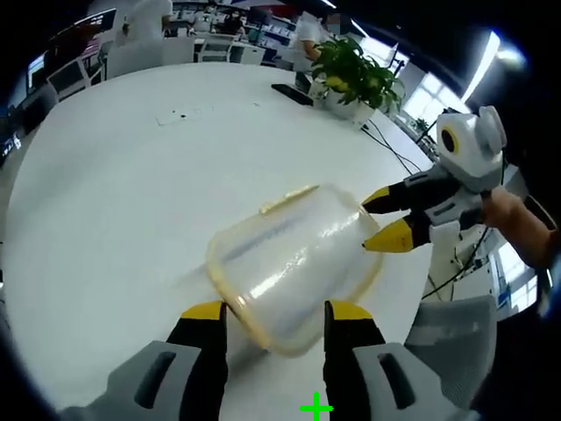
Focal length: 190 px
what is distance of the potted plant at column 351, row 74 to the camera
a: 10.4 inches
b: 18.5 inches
b
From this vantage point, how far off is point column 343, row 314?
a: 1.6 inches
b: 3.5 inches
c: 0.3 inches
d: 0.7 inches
b
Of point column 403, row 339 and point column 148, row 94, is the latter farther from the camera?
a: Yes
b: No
a
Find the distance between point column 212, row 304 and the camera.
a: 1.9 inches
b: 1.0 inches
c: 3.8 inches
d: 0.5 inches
c
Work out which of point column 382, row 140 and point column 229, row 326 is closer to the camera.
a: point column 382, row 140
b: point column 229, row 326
b
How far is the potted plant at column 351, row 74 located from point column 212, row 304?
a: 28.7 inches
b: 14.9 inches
a
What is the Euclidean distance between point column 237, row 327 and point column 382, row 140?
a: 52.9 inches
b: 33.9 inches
b
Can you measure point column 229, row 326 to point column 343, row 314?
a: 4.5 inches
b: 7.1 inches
a
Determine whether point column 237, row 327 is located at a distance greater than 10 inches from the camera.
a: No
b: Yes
a
